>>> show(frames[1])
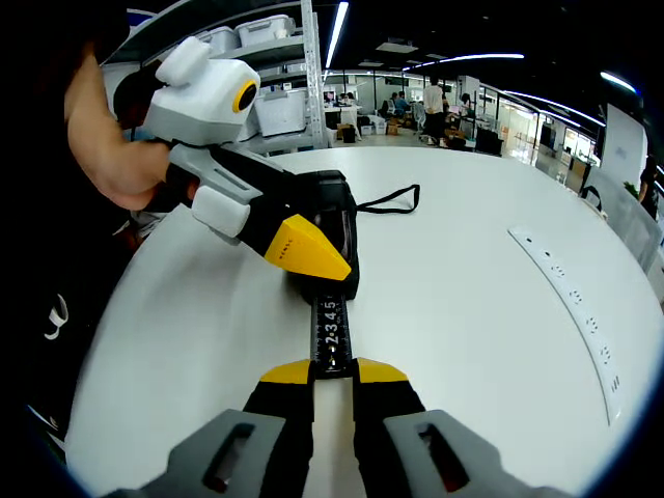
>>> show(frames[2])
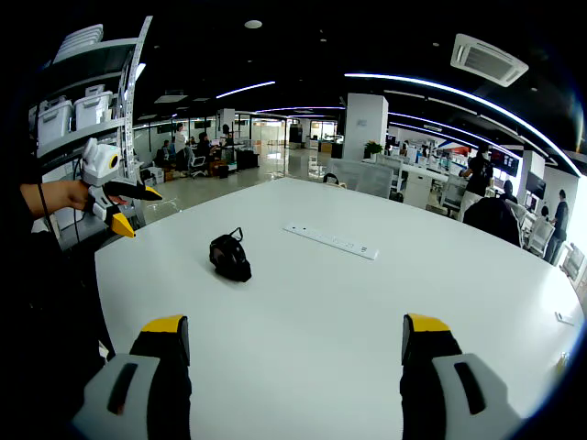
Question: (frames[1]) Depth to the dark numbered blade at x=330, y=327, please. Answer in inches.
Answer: about 5.2 inches

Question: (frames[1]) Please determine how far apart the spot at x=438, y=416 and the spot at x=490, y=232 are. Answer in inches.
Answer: about 9.9 inches

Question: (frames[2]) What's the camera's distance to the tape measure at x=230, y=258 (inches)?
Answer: about 14.5 inches

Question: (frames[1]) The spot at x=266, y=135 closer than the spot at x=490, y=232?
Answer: no

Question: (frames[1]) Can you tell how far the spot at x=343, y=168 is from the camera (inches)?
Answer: about 16.3 inches

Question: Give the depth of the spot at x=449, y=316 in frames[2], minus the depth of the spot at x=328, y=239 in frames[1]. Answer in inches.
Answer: 5.7 inches

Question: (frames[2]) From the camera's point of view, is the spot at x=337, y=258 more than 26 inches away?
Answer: no

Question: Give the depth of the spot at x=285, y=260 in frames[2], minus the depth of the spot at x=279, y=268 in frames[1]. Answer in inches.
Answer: 10.5 inches

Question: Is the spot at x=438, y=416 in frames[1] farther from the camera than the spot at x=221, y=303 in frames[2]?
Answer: no

